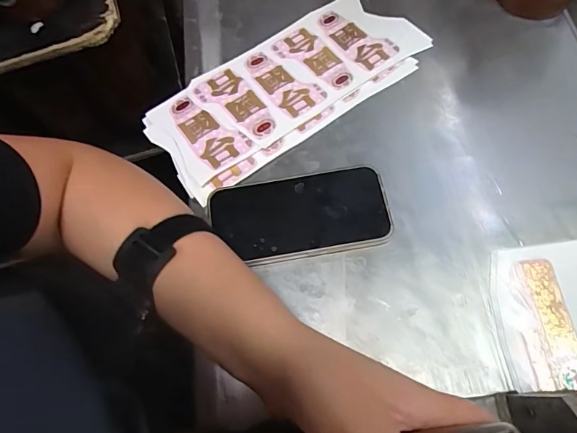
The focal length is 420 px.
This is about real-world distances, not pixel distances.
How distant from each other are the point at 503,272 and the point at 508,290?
0.015 meters

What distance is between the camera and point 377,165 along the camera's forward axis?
15.69 inches

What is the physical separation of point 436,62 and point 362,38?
0.084 metres

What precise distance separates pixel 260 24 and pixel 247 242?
26.5 centimetres

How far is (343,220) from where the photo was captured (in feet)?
1.207

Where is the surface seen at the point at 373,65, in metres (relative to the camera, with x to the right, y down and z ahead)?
(0.090, -0.160, 0.445)

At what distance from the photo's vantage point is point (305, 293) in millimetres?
358

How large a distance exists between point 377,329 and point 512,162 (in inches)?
8.16

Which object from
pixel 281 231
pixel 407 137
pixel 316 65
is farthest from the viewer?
pixel 316 65

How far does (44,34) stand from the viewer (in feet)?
1.368

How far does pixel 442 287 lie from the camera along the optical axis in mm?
348

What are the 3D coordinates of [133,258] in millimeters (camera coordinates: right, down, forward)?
(-103, 28, 283)

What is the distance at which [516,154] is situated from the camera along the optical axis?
1.312 feet

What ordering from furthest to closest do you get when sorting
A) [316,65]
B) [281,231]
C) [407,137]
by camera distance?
1. [316,65]
2. [407,137]
3. [281,231]

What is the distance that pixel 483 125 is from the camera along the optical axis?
0.415 meters

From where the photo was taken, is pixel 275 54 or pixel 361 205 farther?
pixel 275 54

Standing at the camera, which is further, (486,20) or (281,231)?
(486,20)

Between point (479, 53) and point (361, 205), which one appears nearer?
point (361, 205)

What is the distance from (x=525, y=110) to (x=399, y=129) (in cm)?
13.4

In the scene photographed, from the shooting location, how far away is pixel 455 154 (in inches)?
15.77

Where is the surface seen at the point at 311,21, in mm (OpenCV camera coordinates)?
(26, -220, 474)

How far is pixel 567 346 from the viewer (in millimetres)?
325

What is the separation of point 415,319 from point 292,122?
0.218 metres
